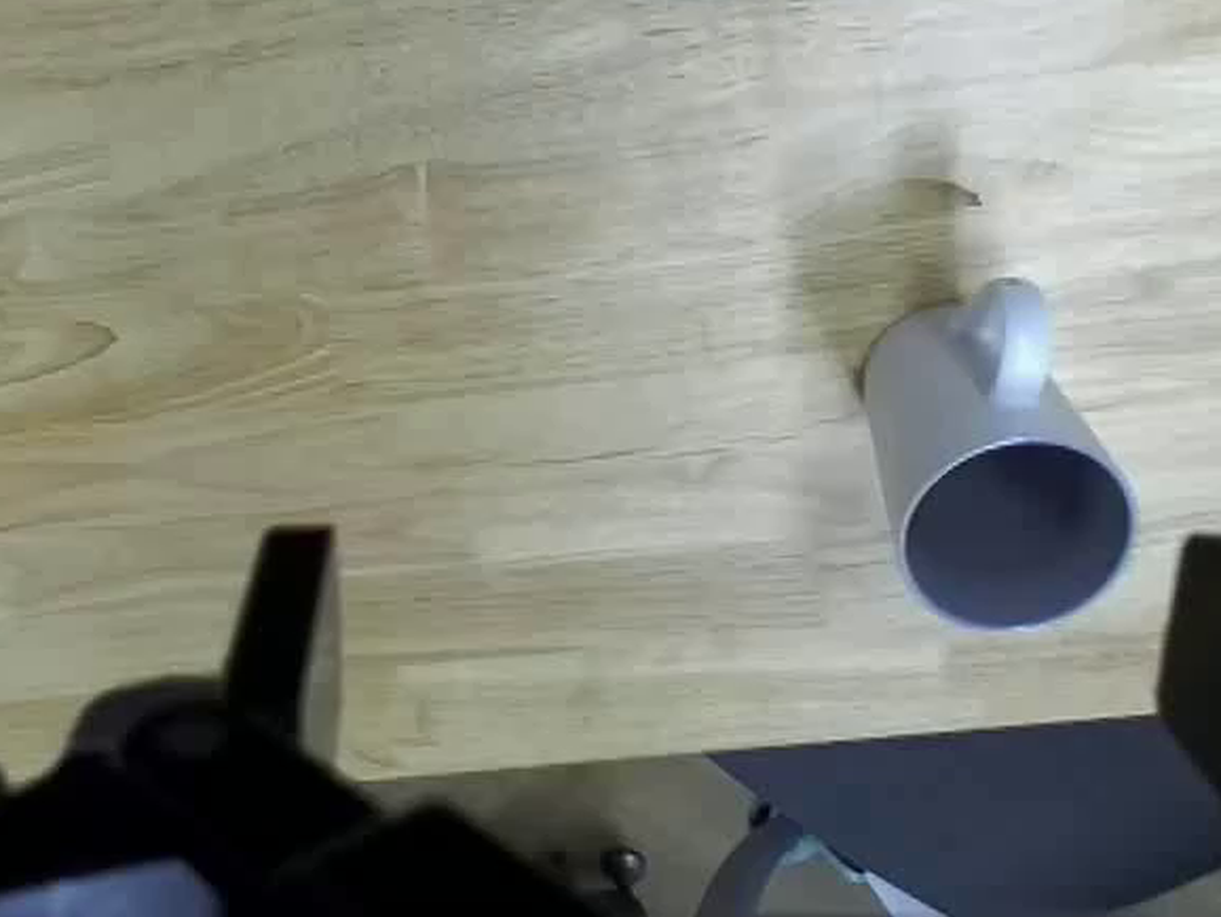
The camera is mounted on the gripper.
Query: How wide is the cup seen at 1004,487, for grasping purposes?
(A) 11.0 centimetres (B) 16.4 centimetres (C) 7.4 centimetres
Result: (C) 7.4 centimetres
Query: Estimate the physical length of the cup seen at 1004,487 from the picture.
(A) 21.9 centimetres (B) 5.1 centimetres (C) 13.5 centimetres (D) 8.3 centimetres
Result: (C) 13.5 centimetres
